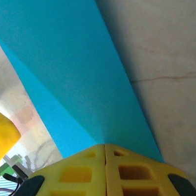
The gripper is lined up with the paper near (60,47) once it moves 2 centimeters left and 5 centimeters up.
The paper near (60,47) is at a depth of 7 centimeters.
